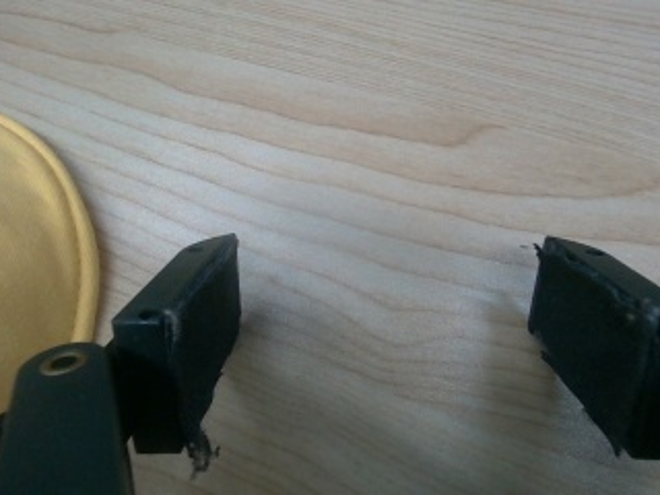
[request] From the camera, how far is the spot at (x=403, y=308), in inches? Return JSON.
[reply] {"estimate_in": 4.2}
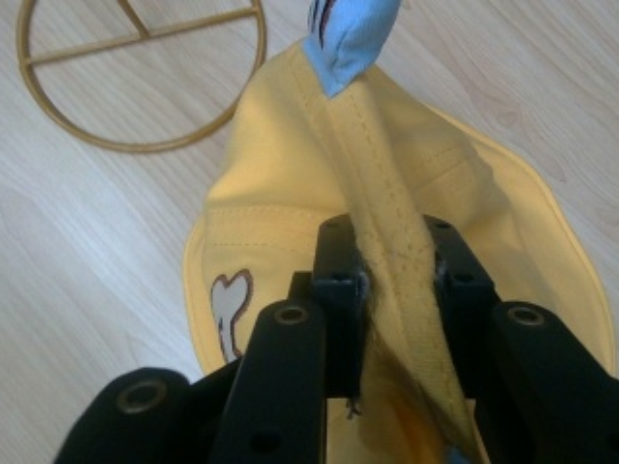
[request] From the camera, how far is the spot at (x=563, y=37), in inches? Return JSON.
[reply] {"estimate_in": 11.4}
